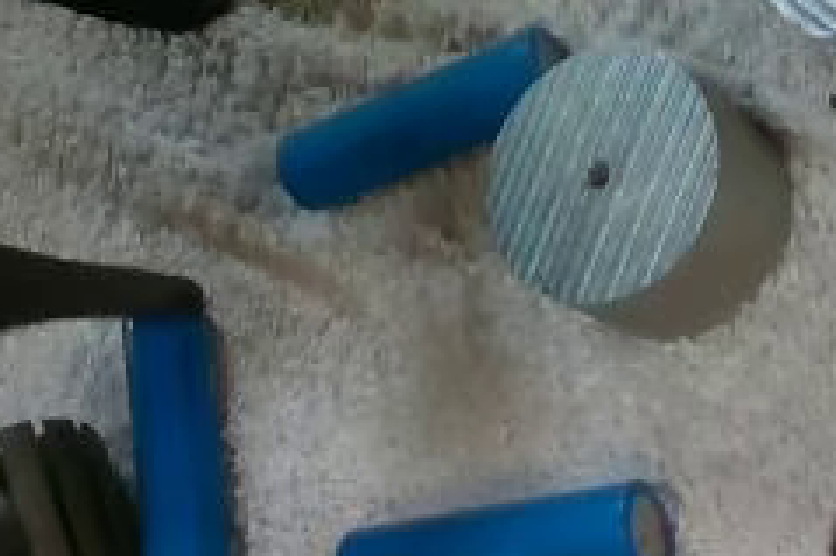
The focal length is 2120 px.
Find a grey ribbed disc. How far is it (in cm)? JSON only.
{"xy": [606, 155], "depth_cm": 38.8}
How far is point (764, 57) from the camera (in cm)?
40.7
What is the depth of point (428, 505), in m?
0.420
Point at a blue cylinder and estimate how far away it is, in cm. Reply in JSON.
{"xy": [592, 540], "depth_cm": 38.0}
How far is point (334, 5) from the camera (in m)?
0.477
